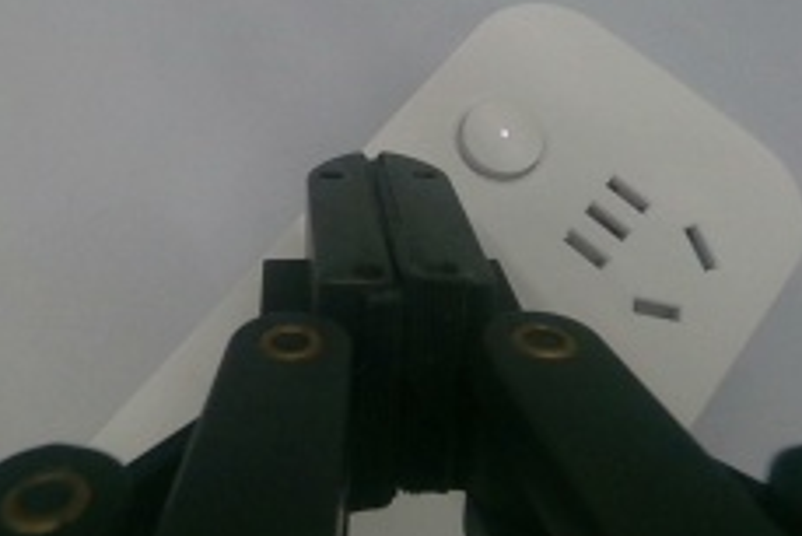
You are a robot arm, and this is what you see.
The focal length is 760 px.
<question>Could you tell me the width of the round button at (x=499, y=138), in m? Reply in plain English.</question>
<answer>A grasp on the round button at (x=499, y=138) requires a jaw opening of about 0.014 metres.</answer>
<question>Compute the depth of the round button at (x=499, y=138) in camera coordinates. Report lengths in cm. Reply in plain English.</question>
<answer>The estimated depth of the round button at (x=499, y=138) from the camera is 12.9 centimetres.</answer>
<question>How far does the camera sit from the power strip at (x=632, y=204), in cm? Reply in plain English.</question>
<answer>From the viewpoint of this photo, the power strip at (x=632, y=204) is 12.8 centimetres away.</answer>
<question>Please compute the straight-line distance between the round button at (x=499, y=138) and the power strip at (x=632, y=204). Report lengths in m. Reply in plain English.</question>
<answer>As the crow flies, the round button at (x=499, y=138) to the power strip at (x=632, y=204) is 0.025 metres.</answer>
